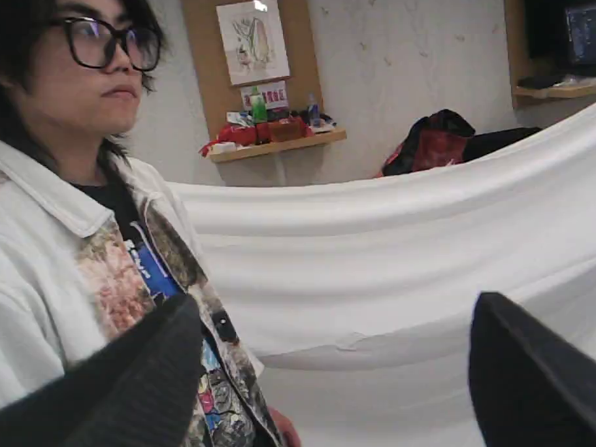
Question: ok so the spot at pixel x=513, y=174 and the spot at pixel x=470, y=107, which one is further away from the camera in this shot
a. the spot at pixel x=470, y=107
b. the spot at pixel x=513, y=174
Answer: a.

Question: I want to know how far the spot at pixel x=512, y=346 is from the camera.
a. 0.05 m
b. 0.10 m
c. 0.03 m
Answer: b.

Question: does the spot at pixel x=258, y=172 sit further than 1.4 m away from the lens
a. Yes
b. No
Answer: a.

